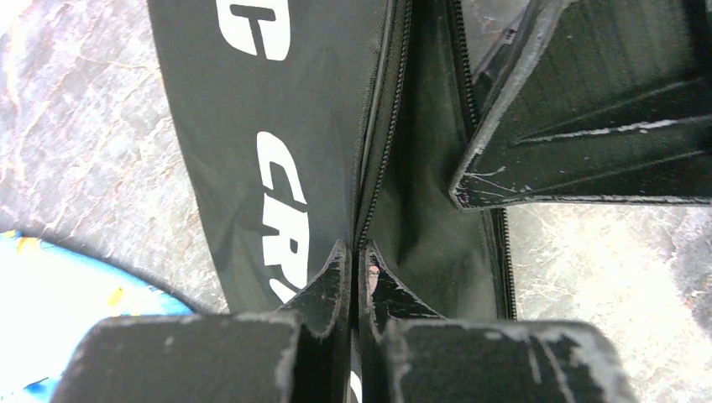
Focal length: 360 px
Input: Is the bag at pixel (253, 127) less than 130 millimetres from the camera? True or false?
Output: False.
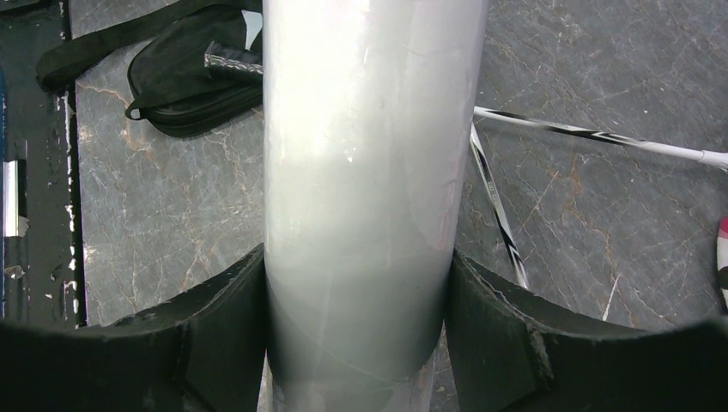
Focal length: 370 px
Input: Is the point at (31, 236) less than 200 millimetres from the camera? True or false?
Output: False.
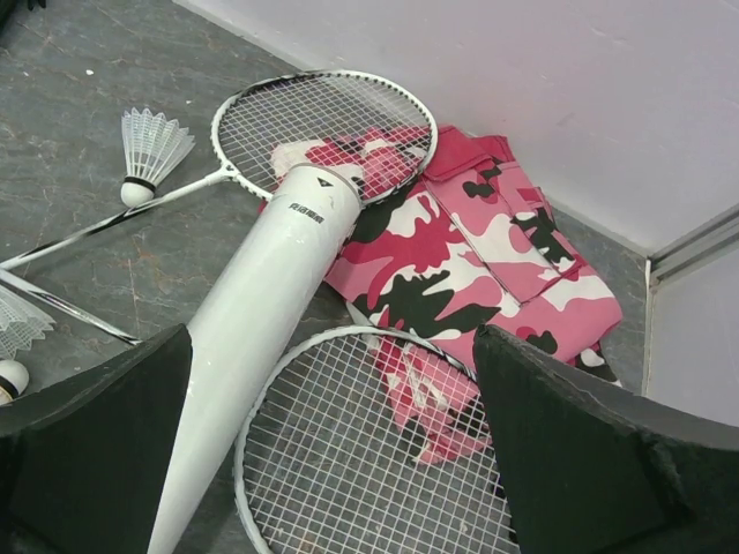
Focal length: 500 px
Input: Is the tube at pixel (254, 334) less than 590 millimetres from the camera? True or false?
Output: True.
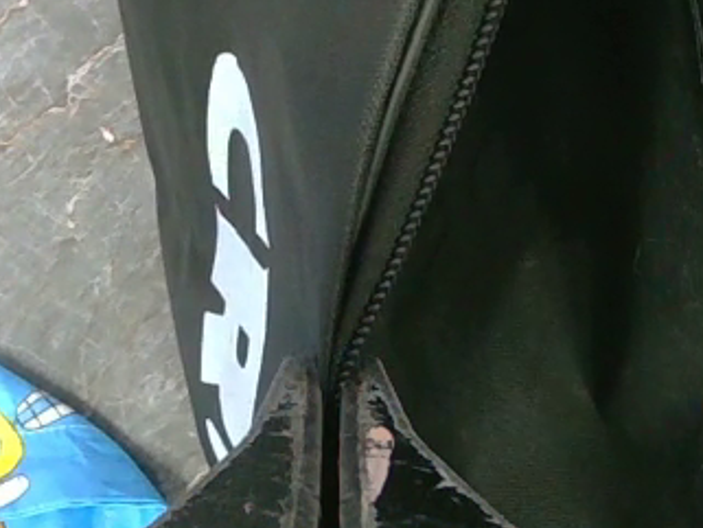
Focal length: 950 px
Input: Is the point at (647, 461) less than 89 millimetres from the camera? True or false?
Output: False.
